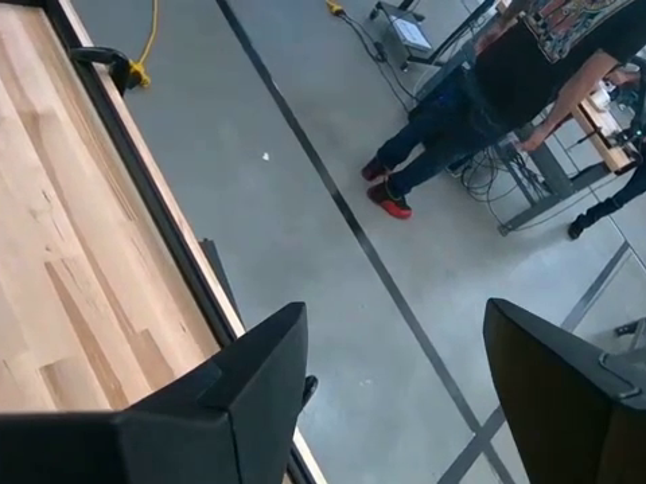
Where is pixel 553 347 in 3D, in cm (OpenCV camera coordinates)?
(4.0, 1.8, 7.3)

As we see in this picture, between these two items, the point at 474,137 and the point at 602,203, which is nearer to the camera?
the point at 474,137

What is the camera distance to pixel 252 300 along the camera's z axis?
5.443 feet

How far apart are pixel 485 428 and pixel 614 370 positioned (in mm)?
2206

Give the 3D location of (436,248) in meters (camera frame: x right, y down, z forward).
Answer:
(0.650, 0.034, 2.443)

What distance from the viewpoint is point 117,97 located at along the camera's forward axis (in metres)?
0.676

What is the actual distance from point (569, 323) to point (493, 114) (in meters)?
1.868

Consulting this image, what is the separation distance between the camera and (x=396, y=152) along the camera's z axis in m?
2.198

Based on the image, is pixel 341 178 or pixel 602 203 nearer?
pixel 341 178

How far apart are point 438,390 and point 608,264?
107.83 inches

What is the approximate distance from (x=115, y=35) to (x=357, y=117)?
131.0 centimetres

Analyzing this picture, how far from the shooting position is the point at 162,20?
2.101 m

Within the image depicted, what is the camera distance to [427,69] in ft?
11.228

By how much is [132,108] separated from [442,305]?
1.678 metres

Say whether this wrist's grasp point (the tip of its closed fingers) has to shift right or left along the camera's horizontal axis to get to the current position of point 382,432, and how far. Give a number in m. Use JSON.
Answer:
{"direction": "right", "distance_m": 0.217}

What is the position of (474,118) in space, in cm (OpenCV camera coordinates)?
(63.2, -51.3, 177.4)

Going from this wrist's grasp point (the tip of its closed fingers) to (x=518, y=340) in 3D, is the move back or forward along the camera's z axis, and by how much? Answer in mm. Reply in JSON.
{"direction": "back", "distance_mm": 26}

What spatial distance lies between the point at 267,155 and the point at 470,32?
7.074 ft

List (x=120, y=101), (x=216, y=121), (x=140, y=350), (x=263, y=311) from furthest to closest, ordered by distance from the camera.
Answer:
(x=216, y=121) → (x=263, y=311) → (x=120, y=101) → (x=140, y=350)

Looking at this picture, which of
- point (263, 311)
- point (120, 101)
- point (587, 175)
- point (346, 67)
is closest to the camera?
point (120, 101)

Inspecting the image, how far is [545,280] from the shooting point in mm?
2961

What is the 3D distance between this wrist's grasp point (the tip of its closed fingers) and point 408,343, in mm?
1957

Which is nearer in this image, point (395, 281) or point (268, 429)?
point (268, 429)

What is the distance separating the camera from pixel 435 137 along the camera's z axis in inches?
78.75

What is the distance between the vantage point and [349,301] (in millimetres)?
1907

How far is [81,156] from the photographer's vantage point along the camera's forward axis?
609 mm

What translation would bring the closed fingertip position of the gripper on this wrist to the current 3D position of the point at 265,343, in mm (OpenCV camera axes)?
(-29, 0, -28)
